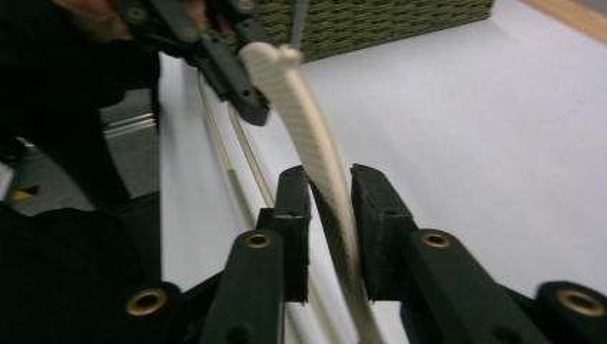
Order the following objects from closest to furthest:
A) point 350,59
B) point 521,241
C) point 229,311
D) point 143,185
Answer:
point 229,311, point 521,241, point 350,59, point 143,185

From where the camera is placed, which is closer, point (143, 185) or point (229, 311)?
point (229, 311)

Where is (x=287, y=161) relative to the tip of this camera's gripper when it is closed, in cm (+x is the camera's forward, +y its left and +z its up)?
(17.1, 2.3, 1.6)

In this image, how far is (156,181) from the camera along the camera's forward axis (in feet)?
3.765

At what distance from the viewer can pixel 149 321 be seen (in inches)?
2.09

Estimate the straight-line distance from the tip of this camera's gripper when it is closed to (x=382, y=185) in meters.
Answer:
0.026

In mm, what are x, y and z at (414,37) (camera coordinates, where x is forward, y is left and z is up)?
(393, -141, 170)

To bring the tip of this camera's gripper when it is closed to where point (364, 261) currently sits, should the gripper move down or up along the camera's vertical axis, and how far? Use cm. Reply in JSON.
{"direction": "down", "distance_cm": 1.9}

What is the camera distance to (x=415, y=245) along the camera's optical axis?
6.8 centimetres

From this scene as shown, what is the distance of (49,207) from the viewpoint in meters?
1.149

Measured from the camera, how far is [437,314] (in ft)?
0.179

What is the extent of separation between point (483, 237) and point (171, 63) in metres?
0.400

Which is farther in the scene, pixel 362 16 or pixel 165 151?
pixel 362 16

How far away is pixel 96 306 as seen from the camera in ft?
0.820

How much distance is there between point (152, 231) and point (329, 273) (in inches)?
9.87

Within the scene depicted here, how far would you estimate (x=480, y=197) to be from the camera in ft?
0.792

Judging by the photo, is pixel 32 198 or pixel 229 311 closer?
pixel 229 311

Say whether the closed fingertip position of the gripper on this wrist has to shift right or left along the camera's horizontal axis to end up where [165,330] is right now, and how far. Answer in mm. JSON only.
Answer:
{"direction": "left", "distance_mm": 32}

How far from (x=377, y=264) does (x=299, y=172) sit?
0.146ft

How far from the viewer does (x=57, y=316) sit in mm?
223

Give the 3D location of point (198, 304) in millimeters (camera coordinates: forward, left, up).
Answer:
(64, 22, -28)

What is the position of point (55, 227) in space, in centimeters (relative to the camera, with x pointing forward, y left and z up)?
(31.8, 25.6, -5.7)

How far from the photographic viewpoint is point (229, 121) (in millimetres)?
325

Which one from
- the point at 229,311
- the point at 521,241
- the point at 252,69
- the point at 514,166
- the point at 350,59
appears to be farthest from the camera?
the point at 350,59

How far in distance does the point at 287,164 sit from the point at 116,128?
1.360 metres

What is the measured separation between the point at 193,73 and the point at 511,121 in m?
0.354

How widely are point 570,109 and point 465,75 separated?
99 mm
